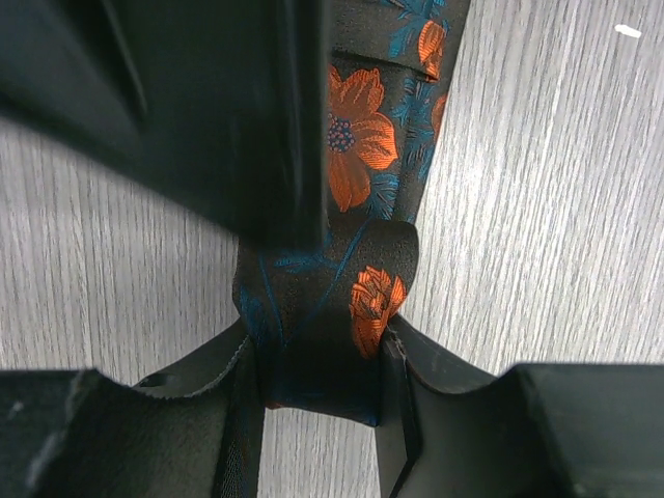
How long would a straight line from the point at [398, 242] to the point at [131, 358] be, in cm? Tell me briefly.
Answer: Estimated: 12.2 cm.
Where along the depth axis is the point at [131, 358], counting from the camera, in cm? Answer in a sentence.
Answer: It's 16.3 cm away.
Guess how far the point at [398, 242] is from the lens. (in cm) Answer in a sentence.
Answer: That's 10.8 cm.
Please tell me the depth of the point at [130, 292] as seen from the camera. (in cm) Tell me briefly.
Answer: Depth: 15.7 cm.
Is the point at [243, 313] farther from the camera than the point at [393, 405]? Reply YES or NO.
Answer: YES
Tell me the distance between the point at [558, 115] and the point at [130, 292]. (in cm) Tell me briefly.
Answer: Best guess: 16.9 cm.
Camera distance of the point at [558, 115], in cm? Answer in a sentence.
Answer: It's roughly 13.8 cm from the lens.
